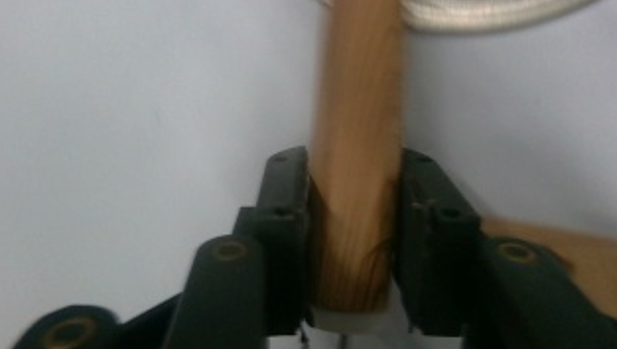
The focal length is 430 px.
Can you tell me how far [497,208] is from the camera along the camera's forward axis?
116 millimetres

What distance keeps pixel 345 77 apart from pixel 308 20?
4.7 cm

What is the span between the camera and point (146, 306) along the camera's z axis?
123 millimetres

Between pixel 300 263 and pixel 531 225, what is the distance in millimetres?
69

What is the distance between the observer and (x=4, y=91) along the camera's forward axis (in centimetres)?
13.8

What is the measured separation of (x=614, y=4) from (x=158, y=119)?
136mm

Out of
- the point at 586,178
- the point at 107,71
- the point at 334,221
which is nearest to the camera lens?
the point at 334,221

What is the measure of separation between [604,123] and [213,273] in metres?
0.110

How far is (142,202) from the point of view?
128mm

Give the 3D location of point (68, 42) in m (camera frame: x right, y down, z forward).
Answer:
(-0.079, -0.043, 0.138)

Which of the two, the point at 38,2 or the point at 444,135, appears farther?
the point at 38,2

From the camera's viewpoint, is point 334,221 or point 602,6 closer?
point 334,221

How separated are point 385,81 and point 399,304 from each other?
0.194 feet

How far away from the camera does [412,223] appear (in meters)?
0.080

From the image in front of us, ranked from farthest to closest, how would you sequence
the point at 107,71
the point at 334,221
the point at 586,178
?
the point at 107,71 → the point at 586,178 → the point at 334,221

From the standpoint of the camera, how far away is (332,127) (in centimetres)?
9.1

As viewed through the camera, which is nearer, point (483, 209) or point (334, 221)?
point (334, 221)

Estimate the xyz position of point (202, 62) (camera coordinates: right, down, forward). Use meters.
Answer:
(-0.033, -0.035, 0.132)

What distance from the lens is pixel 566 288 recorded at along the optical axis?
62mm

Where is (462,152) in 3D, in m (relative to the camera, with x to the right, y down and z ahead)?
(0.043, -0.006, 0.119)

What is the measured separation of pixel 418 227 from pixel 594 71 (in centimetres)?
8.1

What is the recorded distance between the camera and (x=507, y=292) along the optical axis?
2.42 inches

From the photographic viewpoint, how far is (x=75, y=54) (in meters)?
0.137
